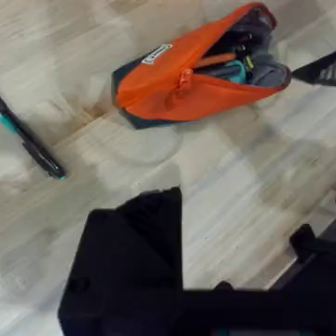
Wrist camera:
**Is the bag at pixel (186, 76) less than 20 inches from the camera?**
Yes.

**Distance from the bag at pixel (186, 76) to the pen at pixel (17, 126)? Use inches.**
7.4 inches.

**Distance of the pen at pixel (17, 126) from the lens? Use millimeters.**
374 millimeters.

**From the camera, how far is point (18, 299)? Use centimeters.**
38.2 centimeters.

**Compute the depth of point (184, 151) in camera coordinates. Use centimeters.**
46.3 centimeters.

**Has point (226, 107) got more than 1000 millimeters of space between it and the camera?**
No.

